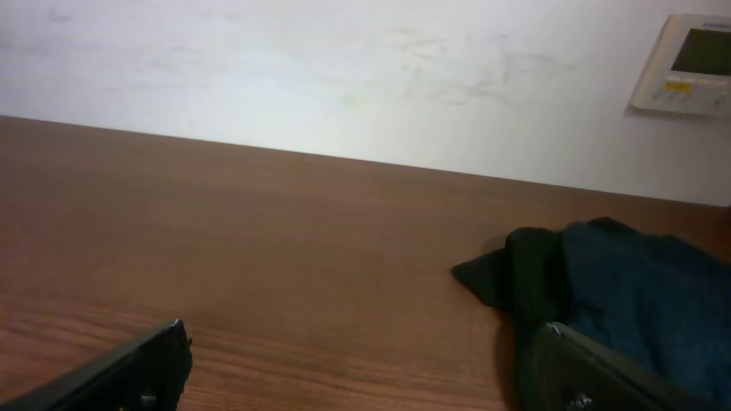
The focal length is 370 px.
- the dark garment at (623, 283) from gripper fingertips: 0.303 m
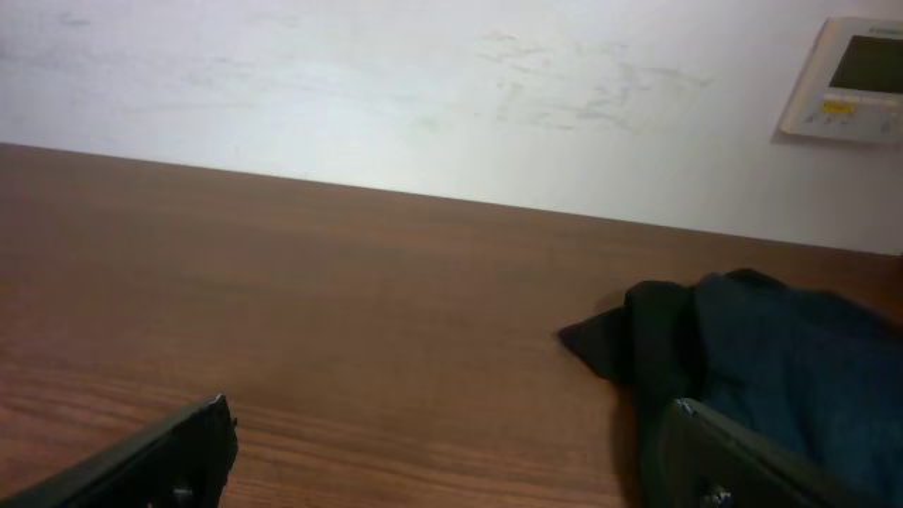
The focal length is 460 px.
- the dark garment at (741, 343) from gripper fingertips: 0.291 m
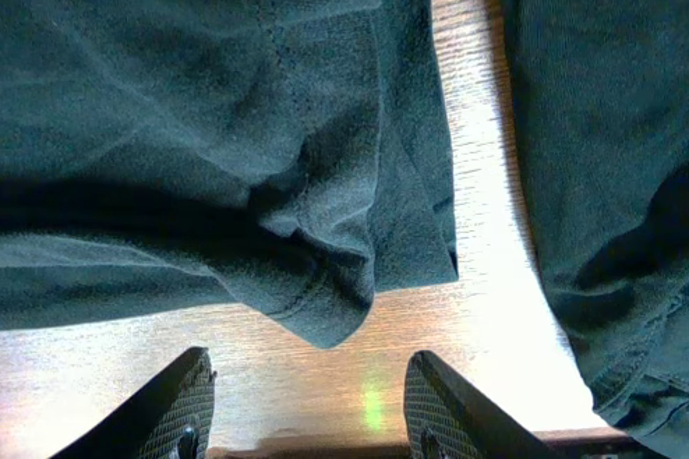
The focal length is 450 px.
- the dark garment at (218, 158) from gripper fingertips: 0.068 m
